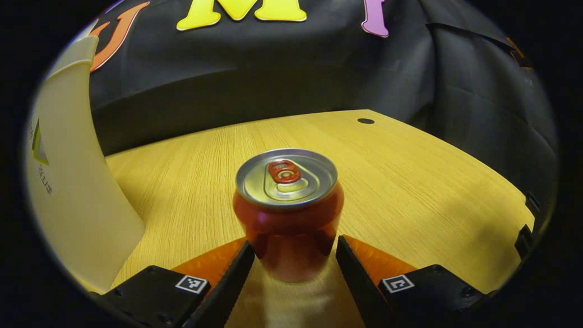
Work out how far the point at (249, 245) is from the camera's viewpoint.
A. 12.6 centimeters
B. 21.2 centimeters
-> A
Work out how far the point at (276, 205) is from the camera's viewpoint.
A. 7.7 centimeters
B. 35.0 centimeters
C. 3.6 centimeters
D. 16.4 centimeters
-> A
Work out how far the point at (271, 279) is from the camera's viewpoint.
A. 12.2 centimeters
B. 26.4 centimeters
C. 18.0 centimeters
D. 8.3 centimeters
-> A
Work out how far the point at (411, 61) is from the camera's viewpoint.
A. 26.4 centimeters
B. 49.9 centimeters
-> B
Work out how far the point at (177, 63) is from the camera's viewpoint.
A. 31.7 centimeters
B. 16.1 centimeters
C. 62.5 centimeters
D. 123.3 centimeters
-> A
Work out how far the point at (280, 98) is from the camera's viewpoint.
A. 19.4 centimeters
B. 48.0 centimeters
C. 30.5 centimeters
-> B
